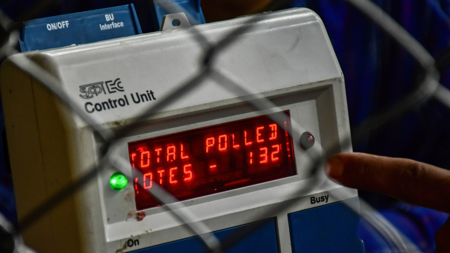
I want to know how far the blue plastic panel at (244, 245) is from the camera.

32.6 cm

